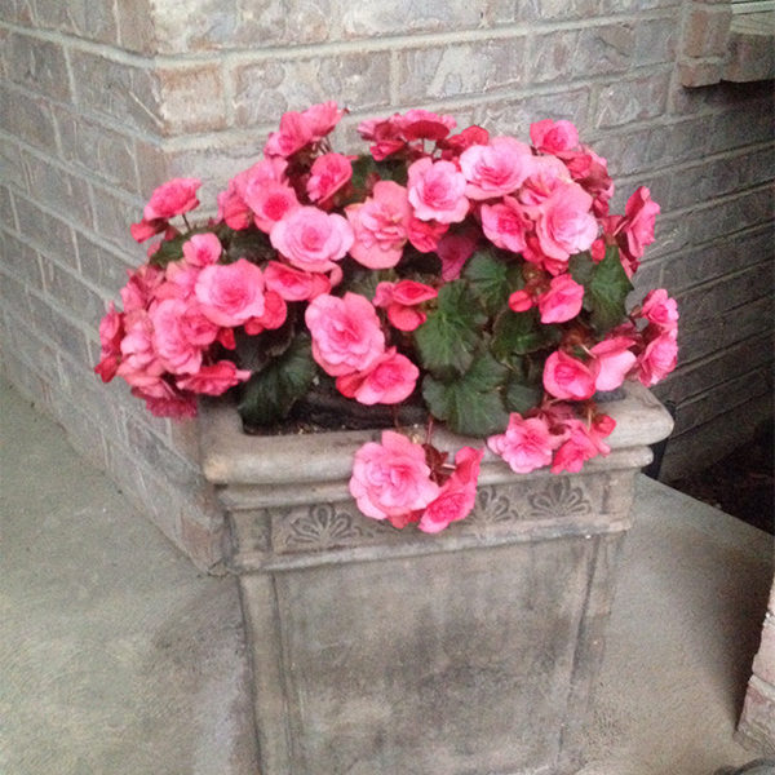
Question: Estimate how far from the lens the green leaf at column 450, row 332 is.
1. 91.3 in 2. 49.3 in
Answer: 2

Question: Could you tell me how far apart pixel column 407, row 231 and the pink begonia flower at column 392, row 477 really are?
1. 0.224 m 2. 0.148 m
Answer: 1

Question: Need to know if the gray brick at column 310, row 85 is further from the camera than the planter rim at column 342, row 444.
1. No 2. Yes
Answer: 2

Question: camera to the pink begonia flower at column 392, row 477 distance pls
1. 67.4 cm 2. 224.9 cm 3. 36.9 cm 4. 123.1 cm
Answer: 4

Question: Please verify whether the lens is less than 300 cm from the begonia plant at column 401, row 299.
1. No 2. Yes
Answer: 2

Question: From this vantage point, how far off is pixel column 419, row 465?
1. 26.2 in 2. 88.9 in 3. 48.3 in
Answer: 3

